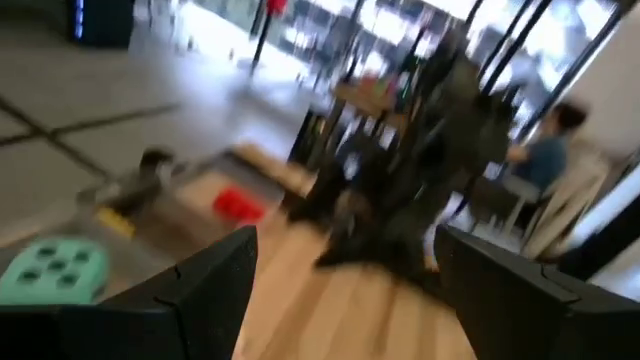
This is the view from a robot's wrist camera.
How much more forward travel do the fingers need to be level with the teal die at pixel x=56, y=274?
Around 0.183 meters to go.
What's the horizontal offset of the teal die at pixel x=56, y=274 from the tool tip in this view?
That's 0.287 meters left.
